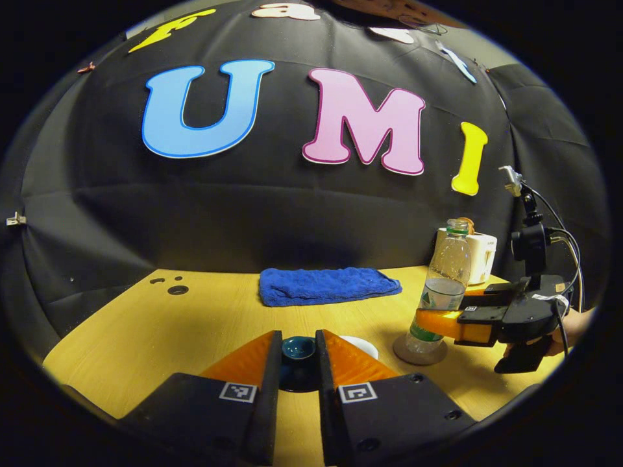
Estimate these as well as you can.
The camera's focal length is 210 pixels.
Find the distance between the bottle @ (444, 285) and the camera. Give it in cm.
22.8 cm
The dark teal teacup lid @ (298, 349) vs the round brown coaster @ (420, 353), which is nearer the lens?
the dark teal teacup lid
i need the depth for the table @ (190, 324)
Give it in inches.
11.8 in
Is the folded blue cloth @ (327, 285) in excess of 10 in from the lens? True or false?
true
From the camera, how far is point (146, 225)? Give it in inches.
16.8 in
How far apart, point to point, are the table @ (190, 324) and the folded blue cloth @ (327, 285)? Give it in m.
0.319 m
